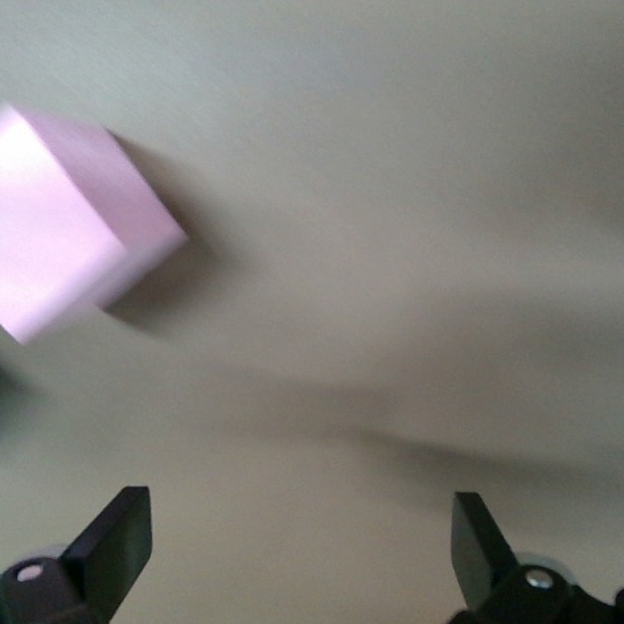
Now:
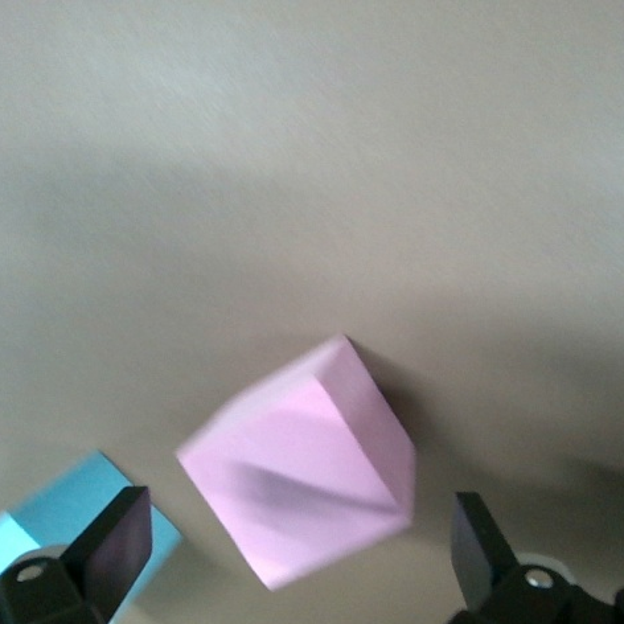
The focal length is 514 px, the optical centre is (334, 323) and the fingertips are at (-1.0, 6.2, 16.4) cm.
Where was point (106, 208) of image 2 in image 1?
out of view
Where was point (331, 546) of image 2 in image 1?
[58, 278]
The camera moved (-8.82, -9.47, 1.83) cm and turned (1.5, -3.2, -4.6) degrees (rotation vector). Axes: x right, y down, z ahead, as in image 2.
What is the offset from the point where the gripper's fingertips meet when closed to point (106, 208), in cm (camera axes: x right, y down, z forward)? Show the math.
Match in image 1: out of view, so can't triangulate
Depth by eye ≈ 23.2 cm
Right of the camera = (x − centre x) × depth / focal length = (106 − 334) × 23.2 / 514 = -10.3 cm
Down from the camera = (y − centre y) × depth / focal length = (208 − 323) × 23.2 / 514 = -5.2 cm
Offset = (right, down, depth) − fingertips = (-10.3, -5.2, 23.2) − (-1.0, 6.2, 16.4) = (-9.3, -11.4, 6.8) cm
If I closed now, would that point be between the fingertips? no
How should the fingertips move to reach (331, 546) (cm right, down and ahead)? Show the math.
Match in image 1: (58, 278)
Lens distortion: small
Corrected for the turn = (58, 278) rotated by (-1.5, 3.2, 4.6) degrees = (98, 272)
Parallax in y = 272 − 546 = -274 px
Pixels from centre = 272 − 323 = -51 px
Depth = (focal length × move down − pixels from centre × move ahead) / parallax = (514 × (-9.47) − (-51) × 1.83) / (-274) = (-4867.58 − (-93.33)) / (-274) = -4774.25 / (-274) = 17.4 cm
Right of the camera = (x − centre x) × depth / focal length = (331 − 334) × 17.4 / 514 = -0.1 cm
Down from the camera = (y − centre y) × depth / focal length = (546 − 323) × 17.4 / 514 = 7.5 cm
Offset = (right, down, depth) − fingertips = (-0.1, 7.5, 17.4) − (-1.0, 6.2, 16.4) = (0.9, 1.3, 1.0) cm
If I closed now, would that point be between the fingertips? maybe
